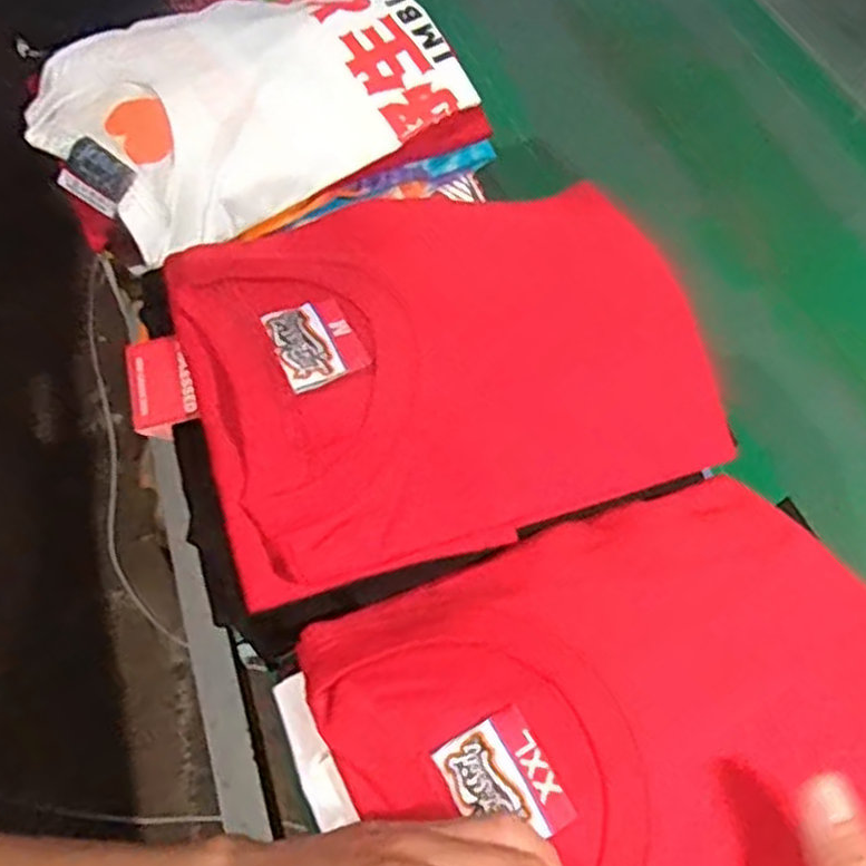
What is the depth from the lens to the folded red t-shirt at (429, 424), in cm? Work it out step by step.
Edges: (135, 428), (677, 281)
Physical size across the line of sight ≈ 29.8 cm
Size in pixels = √((677 − 135)² + (428 − 281)²) = 562 px
Focal length ≈ 800 px
Distance = focal length × physical size / size in pixels = 800 × 29.8 / 562 = 42.4 cm
